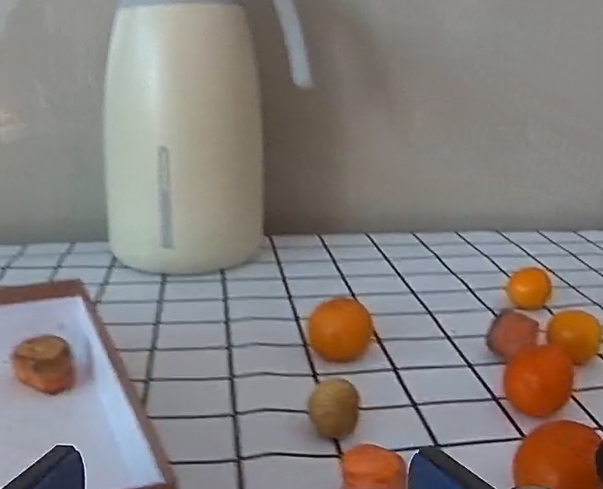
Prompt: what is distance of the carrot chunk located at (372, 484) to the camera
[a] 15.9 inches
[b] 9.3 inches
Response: [b] 9.3 inches

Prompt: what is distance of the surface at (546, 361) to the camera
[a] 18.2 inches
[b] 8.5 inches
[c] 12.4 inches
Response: [c] 12.4 inches

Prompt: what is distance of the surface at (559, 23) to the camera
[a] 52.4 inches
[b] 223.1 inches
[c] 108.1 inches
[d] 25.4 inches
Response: [d] 25.4 inches

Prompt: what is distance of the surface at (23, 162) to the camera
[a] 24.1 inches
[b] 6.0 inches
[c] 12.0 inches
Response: [a] 24.1 inches

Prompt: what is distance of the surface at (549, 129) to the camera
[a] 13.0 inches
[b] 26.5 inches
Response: [b] 26.5 inches

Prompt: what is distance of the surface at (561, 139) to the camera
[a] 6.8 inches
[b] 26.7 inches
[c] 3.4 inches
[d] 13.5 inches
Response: [b] 26.7 inches

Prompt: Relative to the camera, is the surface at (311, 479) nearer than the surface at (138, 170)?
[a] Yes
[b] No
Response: [a] Yes

